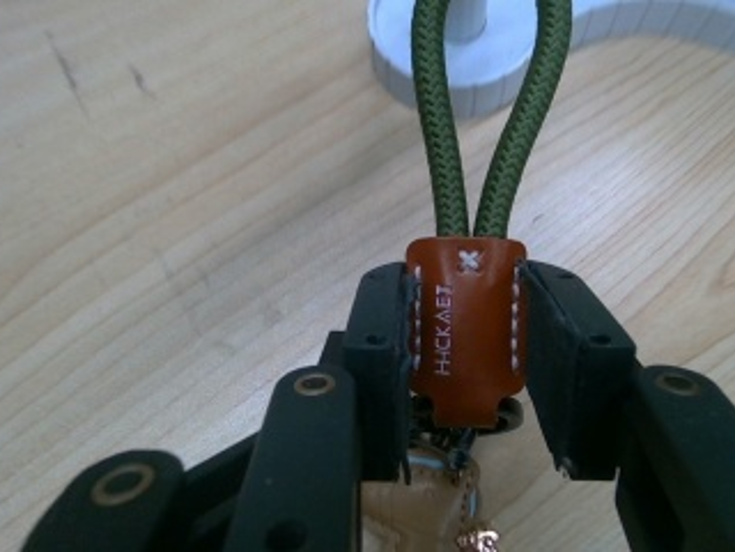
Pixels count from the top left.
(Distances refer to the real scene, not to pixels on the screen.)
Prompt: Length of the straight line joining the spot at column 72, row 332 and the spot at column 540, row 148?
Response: around 156 mm

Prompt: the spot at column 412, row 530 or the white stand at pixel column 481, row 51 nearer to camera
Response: the spot at column 412, row 530

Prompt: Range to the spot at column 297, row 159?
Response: around 167 mm

